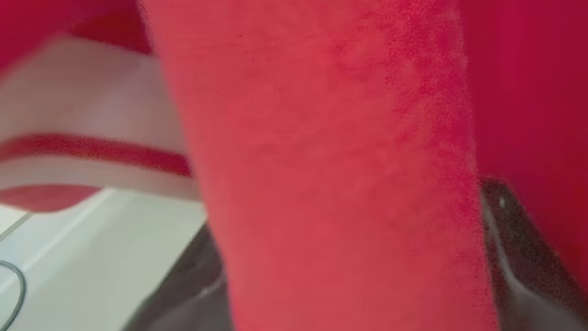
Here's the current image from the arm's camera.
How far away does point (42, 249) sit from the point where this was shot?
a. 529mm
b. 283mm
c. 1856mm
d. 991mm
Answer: d.
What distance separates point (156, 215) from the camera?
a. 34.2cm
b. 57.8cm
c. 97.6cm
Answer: c.
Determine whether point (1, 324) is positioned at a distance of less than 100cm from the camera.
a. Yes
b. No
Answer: a.
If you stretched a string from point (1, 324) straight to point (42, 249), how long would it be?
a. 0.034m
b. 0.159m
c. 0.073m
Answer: b.
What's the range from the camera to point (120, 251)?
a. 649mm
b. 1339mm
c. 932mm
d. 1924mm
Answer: c.
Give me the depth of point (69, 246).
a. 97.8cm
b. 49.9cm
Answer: a.
